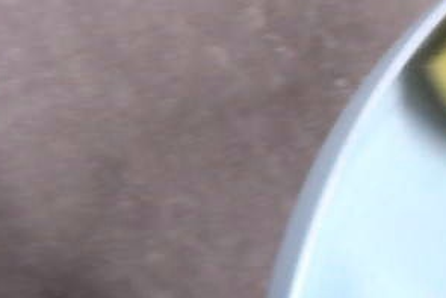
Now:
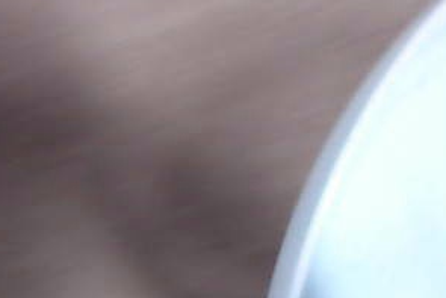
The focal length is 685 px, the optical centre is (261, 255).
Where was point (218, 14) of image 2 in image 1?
[37, 112]
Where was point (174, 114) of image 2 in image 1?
out of view
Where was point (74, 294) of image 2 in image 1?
out of view
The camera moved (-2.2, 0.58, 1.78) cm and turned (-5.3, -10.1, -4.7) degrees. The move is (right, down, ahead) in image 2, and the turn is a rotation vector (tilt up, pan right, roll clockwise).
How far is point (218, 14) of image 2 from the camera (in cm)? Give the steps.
In image 1: (37, 112)
Lens distortion: small
Without the rotation = (37, 112) rotated by (5.3, 10.1, 4.7) degrees = (175, 38)
Disparity in x = 175 - 218 = -43 px
Pixels from centre = 175 - 261 = -86 px
Depth = (focal length × move right - pixels from centre × move ahead) / disparity = (685 × (-2.2) - (-86) × 1.78) / (-43) = (-1507 - (-153.08)) / (-43) = -1353.92 / (-43) = 31.5 cm
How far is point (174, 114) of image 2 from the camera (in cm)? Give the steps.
In image 1: out of view, so can't triangulate
Estimated depth ≈ 30.3 cm
